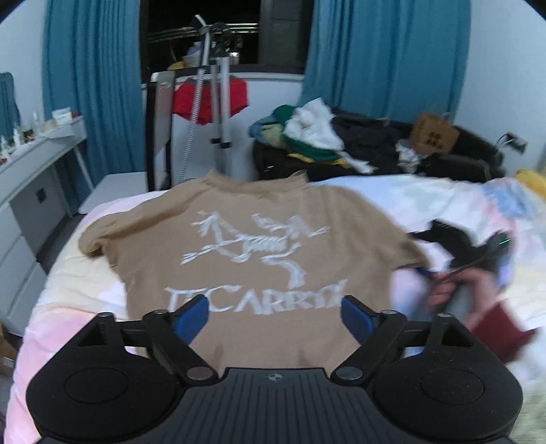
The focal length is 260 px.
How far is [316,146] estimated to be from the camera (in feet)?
3.865

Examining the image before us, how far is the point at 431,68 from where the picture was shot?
4.388ft

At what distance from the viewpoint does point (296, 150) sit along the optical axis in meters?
1.252

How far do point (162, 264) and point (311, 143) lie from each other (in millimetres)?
996

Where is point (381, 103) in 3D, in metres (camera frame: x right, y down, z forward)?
(0.771, -0.977, 1.562)

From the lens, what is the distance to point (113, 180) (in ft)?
3.876

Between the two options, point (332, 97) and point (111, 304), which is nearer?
point (111, 304)

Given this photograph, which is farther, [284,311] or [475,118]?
[475,118]

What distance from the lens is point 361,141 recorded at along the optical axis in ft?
3.912

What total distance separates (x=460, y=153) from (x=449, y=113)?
473 mm

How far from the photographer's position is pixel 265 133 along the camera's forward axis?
1383mm

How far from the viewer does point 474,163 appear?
103.7cm

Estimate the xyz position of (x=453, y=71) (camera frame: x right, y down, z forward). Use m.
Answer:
(1.428, -1.335, 1.338)

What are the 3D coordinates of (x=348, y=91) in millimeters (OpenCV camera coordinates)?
(493, -986, 1469)

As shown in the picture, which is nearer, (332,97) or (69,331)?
(69,331)

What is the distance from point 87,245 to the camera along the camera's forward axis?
14.50 inches

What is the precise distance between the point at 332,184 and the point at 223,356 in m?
0.486

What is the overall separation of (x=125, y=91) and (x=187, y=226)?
4.751ft

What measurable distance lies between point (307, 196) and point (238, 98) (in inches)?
36.63

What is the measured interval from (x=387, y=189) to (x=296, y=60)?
1.374 metres

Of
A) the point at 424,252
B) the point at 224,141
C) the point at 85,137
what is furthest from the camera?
the point at 85,137

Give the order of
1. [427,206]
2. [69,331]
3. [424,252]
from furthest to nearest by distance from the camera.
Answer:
[427,206] → [424,252] → [69,331]

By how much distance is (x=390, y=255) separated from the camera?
1.432ft
